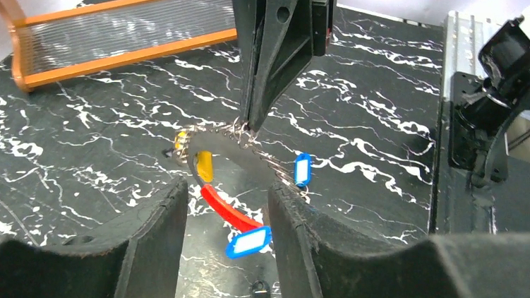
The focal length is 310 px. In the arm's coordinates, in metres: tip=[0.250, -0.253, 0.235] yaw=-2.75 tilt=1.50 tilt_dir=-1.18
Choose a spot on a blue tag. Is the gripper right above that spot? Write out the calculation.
Blue tag: pixel (302, 172)
Going straight down, the gripper lands at: (225, 281)
Gap right in the picture ≈ 0.097 m
Gap up in the picture ≈ 0.130 m
Picture right, in the arm's axes = (cos(yaw), sin(yaw)) = (cos(-2.75), sin(-2.75)) = (-0.924, -0.382)
Picture up, in the arm's axes = (-sin(yaw), cos(yaw)) = (0.382, -0.924)
Move = gap right × picture right + gap up × picture up = 0.097 × (-0.924, -0.382) + 0.130 × (0.382, -0.924) = (-0.040, -0.157) m
Goal = tip + move = (0.250, -0.253) + (-0.040, -0.157) = (0.210, -0.410) m
Length of the move = √((-0.040)² + (-0.157)²) = 0.162 m
Lined up (within 0.02 m)? 0.162 ≥ 0.02, so no
